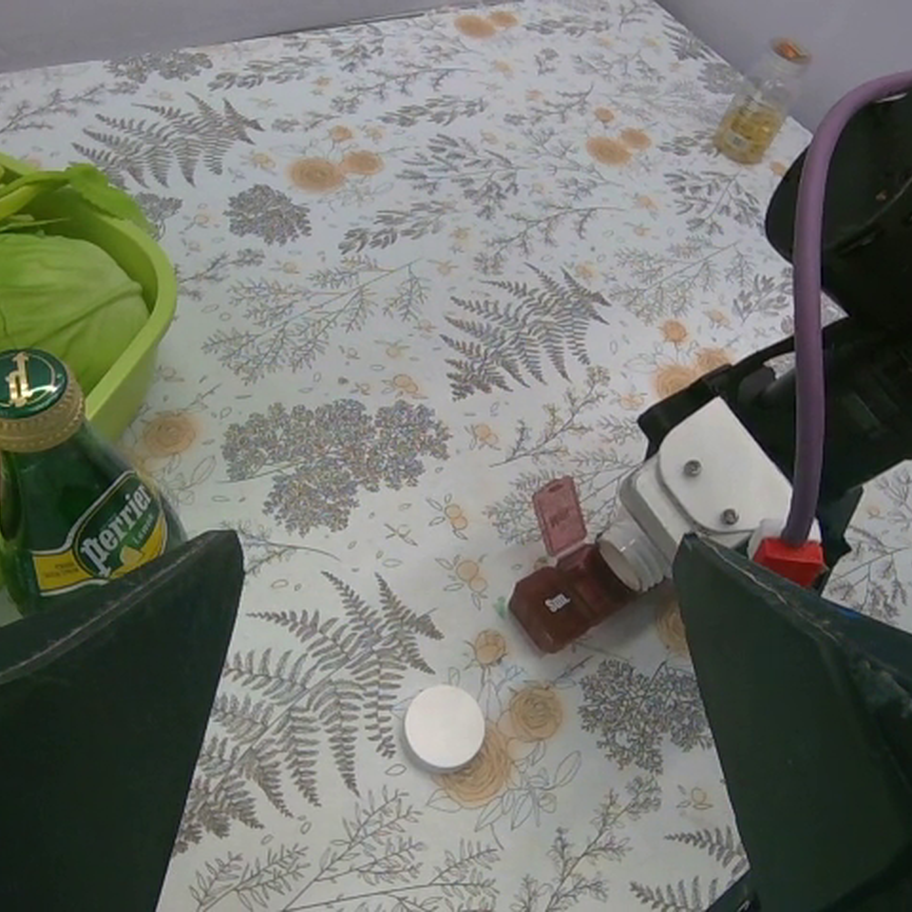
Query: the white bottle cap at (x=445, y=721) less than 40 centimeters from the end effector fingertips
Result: yes
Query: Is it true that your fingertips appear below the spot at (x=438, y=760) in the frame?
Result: no
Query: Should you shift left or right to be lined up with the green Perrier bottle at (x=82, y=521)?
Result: left
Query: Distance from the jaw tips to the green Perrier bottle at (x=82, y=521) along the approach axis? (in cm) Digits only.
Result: 5.8
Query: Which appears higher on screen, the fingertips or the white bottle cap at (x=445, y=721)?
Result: the fingertips
